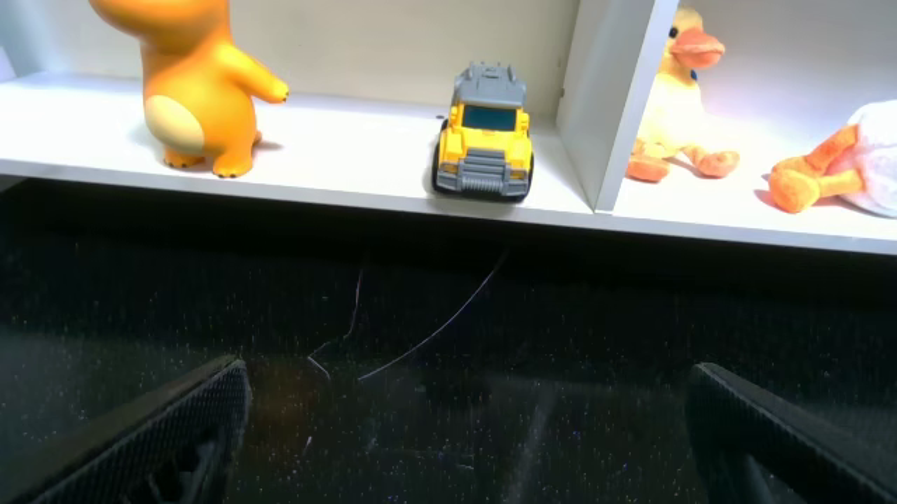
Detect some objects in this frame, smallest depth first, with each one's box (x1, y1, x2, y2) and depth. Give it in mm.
orange dinosaur figurine: [90, 0, 289, 178], 268 mm
yellow toy truck: [432, 64, 534, 202], 274 mm
white plush toy: [769, 101, 897, 218], 303 mm
yellow plush duck: [628, 8, 740, 182], 334 mm

